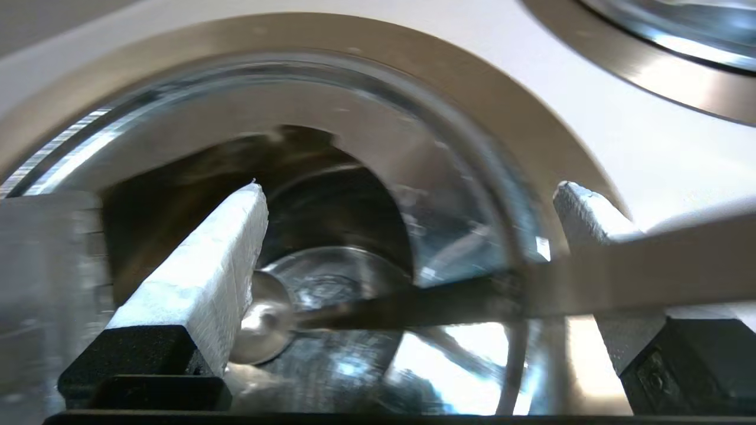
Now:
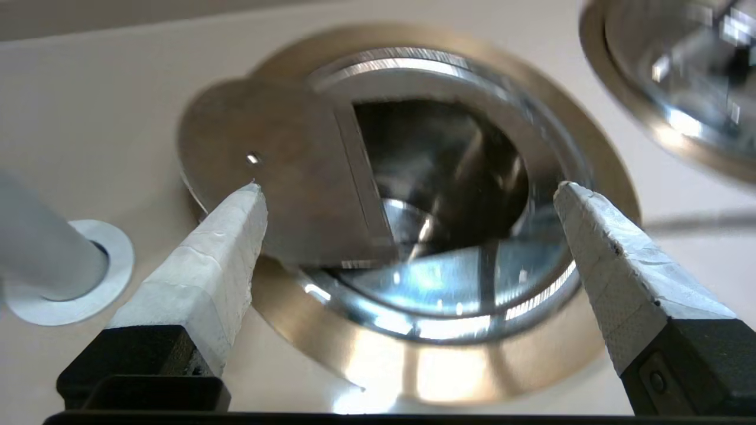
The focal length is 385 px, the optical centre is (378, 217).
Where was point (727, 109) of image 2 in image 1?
out of view
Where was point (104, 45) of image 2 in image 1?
out of view
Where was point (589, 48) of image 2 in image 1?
out of view
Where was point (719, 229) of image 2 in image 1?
out of view
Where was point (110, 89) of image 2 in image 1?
out of view
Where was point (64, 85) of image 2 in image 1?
out of view
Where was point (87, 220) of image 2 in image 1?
out of view
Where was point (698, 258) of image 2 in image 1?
out of view
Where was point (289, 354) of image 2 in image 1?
out of view
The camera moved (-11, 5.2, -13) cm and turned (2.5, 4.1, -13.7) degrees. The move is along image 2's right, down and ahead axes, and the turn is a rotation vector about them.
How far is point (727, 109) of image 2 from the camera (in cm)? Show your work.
In image 1: out of view, so can't triangulate
Depth by eye ≈ 34.8 cm
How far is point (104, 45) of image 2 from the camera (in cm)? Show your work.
In image 1: out of view, so can't triangulate
Depth by eye ≈ 29.3 cm
